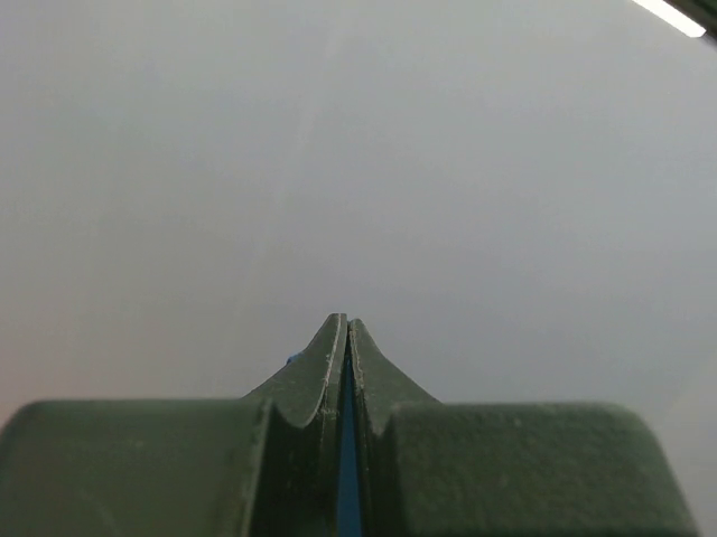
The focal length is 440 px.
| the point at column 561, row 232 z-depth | 61.9 cm |
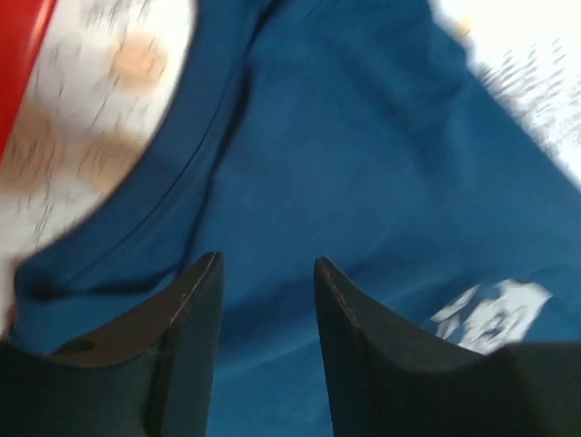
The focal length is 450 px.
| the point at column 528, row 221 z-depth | 30.5 cm |
